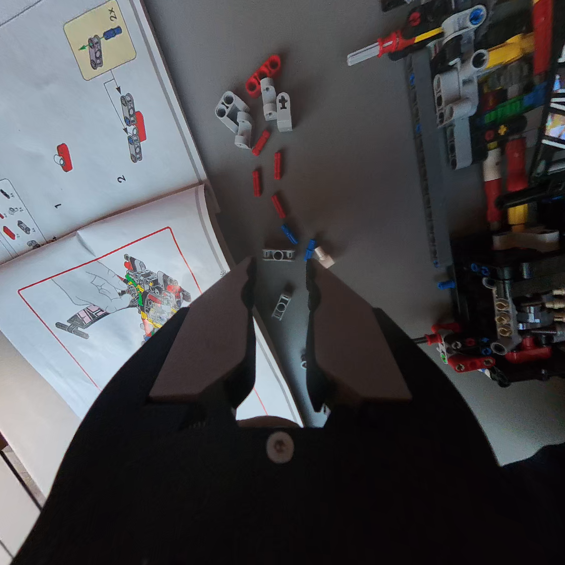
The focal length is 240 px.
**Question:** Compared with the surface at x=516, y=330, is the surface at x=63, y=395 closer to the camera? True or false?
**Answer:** false

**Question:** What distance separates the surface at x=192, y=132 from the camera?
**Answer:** The distance between the lens and the surface at x=192, y=132 is 0.152 m.

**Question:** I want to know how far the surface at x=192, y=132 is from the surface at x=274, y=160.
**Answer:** The vector from the surface at x=192, y=132 to the surface at x=274, y=160 has a length of 0.056 m.

